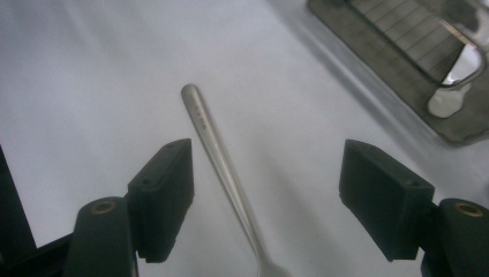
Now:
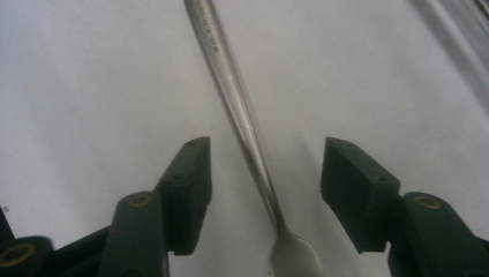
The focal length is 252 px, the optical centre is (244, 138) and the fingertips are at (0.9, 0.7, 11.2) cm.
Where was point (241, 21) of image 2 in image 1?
[222, 105]
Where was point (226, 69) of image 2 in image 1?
[213, 140]
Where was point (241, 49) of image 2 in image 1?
[223, 124]
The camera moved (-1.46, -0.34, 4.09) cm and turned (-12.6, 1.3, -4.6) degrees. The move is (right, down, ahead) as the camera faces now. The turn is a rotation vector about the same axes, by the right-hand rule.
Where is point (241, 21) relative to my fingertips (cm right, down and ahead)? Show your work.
Match in image 1: (222, 105)
Lens distortion: small
With the camera's turn undone = (222, 105) rotated by (12.6, -1.3, 4.6) degrees = (220, 44)
Parallax in y = 44 - 21 = 23 px
Pixels from centre = 44 - 138 = -94 px
Depth = (focal length * move down - pixels from centre * move ahead) / parallax = (252 * (-0.34) - (-94) * 4.09) / 23 = (-85.68 - (-384.46)) / 23 = 298.78 / 23 = 13.0 cm
Right of the camera = (x - centre x) * depth / focal length = (241 - 244) * 13.0 / 252 = -0.2 cm
Down from the camera = (y - centre y) * depth / focal length = (21 - 138) * 13.0 / 252 = -6.0 cm
Offset = (right, down, depth) - fingertips = (-0.2, -6.0, 13.0) - (0.9, 0.7, 11.2) = (-1.1, -6.7, 1.8) cm
Between the fingers? no
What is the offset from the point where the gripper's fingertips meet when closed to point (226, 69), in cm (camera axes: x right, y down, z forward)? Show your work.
Match in image 1: (213, 140)
Lens distortion: small
With the camera's turn undone = (213, 140) rotated by (12.6, -1.3, 4.6) degrees = (209, 81)
Parallax in x = 209 - 226 = -17 px
Pixels from centre = 209 - 244 = -35 px
Depth = (focal length * move right - pixels from centre * move ahead) / parallax = (252 * (-1.46) - (-35) * 4.09) / (-17) = (-367.92 - (-143.15)) / (-17) = -224.77 / (-17) = 13.2 cm
Right of the camera = (x - centre x) * depth / focal length = (226 - 244) * 13.2 / 252 = -0.9 cm
Down from the camera = (y - centre y) * depth / focal length = (69 - 138) * 13.2 / 252 = -3.6 cm
Offset = (right, down, depth) - fingertips = (-0.9, -3.6, 13.2) - (0.9, 0.7, 11.2) = (-1.8, -4.3, 2.0) cm
Between the fingers? no
